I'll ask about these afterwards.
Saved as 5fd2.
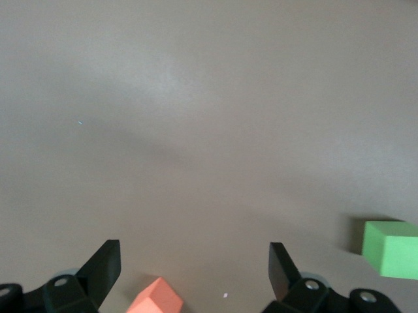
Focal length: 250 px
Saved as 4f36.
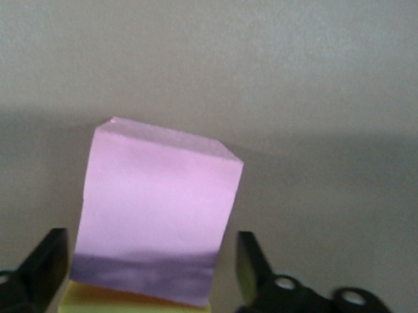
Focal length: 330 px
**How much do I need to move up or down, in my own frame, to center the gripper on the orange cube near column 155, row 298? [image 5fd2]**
down: 7.5 inches

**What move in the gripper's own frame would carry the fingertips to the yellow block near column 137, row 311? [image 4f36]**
left: 0.2 inches, down: 0.4 inches and back: 1.3 inches

